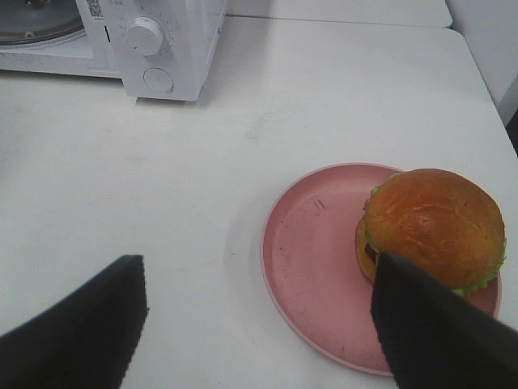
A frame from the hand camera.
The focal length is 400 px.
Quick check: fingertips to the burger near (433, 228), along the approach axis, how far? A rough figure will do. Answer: The remaining forward travel before the fingers are even with the burger near (433, 228) is 14 cm.
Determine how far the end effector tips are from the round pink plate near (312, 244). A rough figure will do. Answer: Measured at the fingertips, my distance to the round pink plate near (312, 244) is 29 cm.
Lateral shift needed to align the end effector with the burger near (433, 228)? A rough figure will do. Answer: Lining my fingers up with the burger near (433, 228) takes a sideways move of 12 cm right.
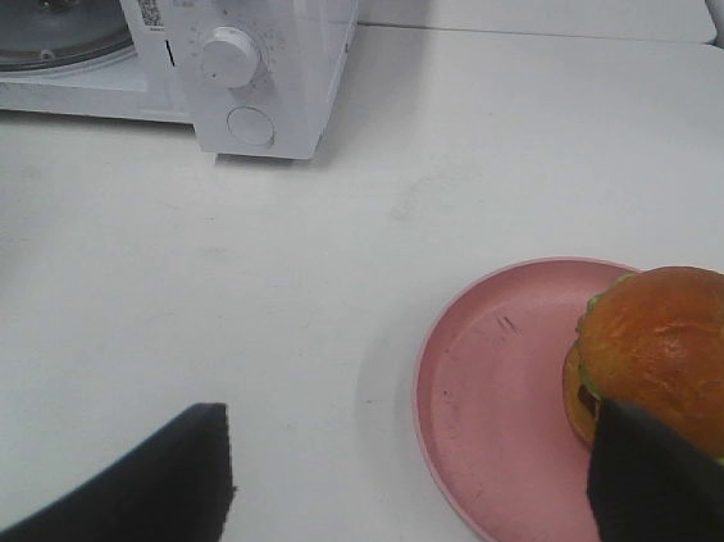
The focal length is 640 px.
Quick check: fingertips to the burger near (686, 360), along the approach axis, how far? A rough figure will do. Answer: The remaining forward travel before the fingers are even with the burger near (686, 360) is 14 cm.
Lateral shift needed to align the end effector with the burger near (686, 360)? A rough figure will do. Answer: Lining my fingers up with the burger near (686, 360) takes a sideways move of 12 cm right.
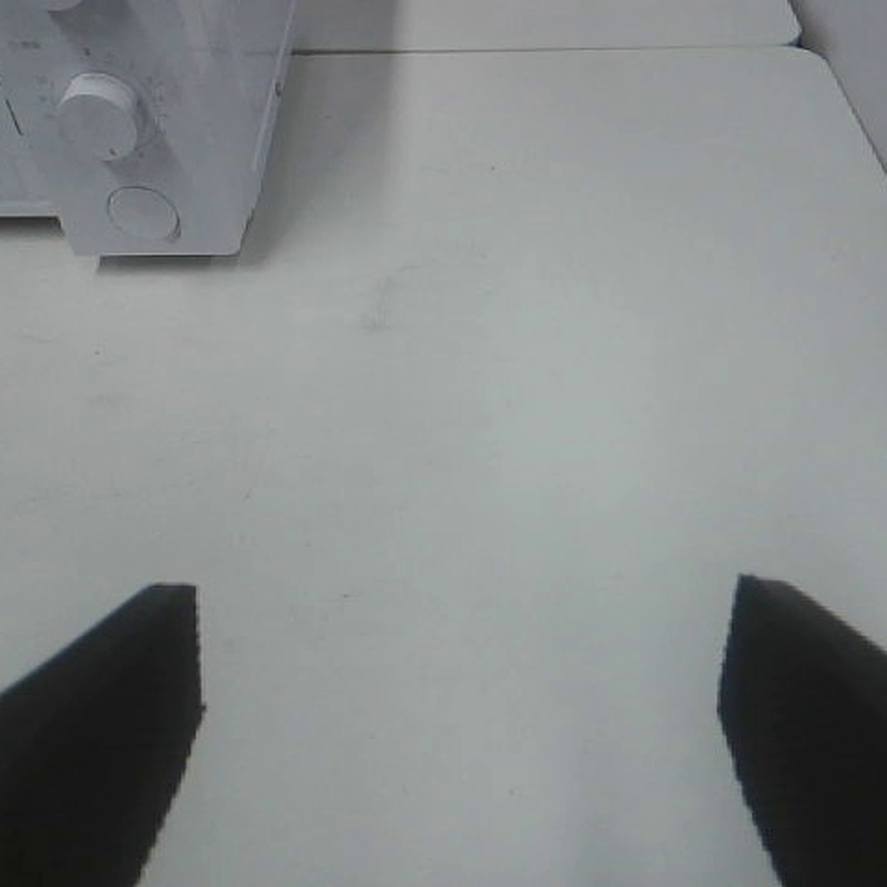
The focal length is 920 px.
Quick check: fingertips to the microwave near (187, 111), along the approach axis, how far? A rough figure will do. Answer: The remaining forward travel before the fingers are even with the microwave near (187, 111) is 38 cm.
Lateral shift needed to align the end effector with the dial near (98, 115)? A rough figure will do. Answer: Lining my fingers up with the dial near (98, 115) takes a sideways move of 16 cm left.
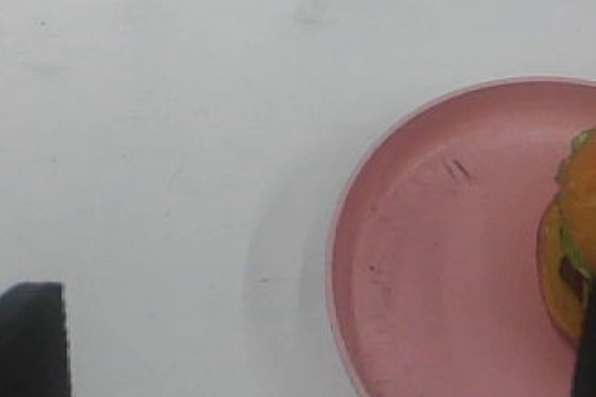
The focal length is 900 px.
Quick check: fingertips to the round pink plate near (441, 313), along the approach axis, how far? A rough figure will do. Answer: The remaining forward travel before the fingers are even with the round pink plate near (441, 313) is 23 cm.
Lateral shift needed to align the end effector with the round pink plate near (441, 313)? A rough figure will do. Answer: Lining my fingers up with the round pink plate near (441, 313) takes a sideways move of 6 cm right.
